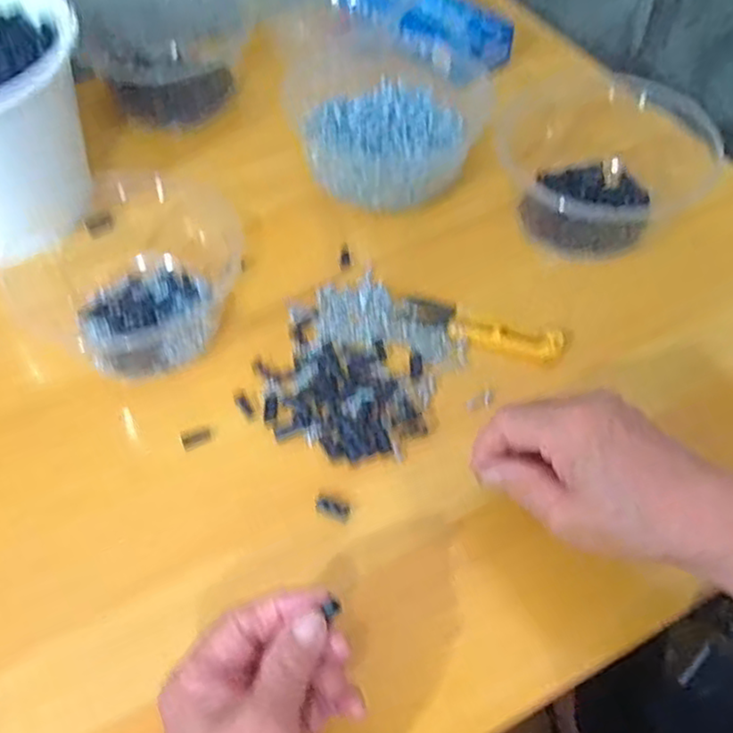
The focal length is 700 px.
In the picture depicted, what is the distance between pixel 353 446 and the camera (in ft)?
1.304

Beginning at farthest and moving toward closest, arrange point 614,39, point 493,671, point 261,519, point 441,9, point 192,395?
point 614,39
point 441,9
point 192,395
point 261,519
point 493,671

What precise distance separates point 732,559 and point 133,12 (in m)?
0.573

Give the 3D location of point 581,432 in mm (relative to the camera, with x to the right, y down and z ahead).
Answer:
(92, 33, 306)

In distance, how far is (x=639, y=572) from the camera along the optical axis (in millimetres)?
323

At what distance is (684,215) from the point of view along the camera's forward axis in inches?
20.26

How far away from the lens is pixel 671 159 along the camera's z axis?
541 millimetres

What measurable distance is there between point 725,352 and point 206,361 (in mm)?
327

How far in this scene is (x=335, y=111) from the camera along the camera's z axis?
0.557 metres

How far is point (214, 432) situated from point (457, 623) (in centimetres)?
17.7

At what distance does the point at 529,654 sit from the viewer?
32.4cm

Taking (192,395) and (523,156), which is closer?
(192,395)

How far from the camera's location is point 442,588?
13.36 inches

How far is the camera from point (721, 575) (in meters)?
0.286

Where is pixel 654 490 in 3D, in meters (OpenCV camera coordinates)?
(0.119, 0.055, 0.292)

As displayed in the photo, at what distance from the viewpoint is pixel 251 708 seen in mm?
237

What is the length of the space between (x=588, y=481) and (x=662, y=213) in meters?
0.281

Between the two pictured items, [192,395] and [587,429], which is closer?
[587,429]

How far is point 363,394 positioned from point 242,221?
6.98 inches

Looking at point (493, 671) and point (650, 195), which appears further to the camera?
point (650, 195)

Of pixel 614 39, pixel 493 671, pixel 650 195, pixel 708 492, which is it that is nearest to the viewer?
pixel 708 492

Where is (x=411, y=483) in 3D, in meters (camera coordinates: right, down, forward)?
(0.024, 0.070, 0.385)

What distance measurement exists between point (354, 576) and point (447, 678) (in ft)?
0.225
